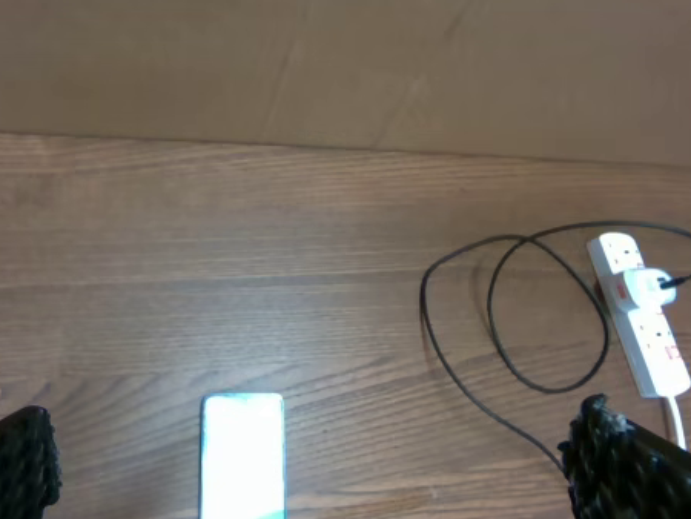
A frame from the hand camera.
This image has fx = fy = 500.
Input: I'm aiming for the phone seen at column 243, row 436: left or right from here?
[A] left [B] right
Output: A
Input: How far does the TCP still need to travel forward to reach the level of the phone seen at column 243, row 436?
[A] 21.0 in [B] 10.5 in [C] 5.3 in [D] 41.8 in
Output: B
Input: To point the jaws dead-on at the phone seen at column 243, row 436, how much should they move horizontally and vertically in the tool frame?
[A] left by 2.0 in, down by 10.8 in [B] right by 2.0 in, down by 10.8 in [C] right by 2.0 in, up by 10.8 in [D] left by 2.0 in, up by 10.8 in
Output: A
